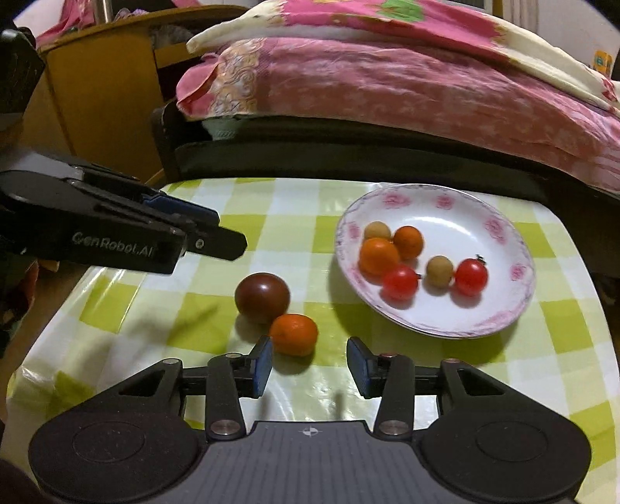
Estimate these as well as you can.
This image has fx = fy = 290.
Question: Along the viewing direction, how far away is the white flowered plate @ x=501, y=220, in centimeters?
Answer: I'd say 23.8 cm.

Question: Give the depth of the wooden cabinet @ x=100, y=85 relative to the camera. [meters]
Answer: Maybe 0.448 m.

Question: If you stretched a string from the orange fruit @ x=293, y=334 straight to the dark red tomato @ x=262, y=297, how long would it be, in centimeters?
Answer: approx 3.6 cm

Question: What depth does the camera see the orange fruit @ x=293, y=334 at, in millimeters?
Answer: Maybe 187 mm.

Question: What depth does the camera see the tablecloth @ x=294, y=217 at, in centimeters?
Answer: Around 30.5 cm.

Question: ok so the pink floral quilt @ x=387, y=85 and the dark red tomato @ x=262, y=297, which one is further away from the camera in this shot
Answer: The pink floral quilt is farther.

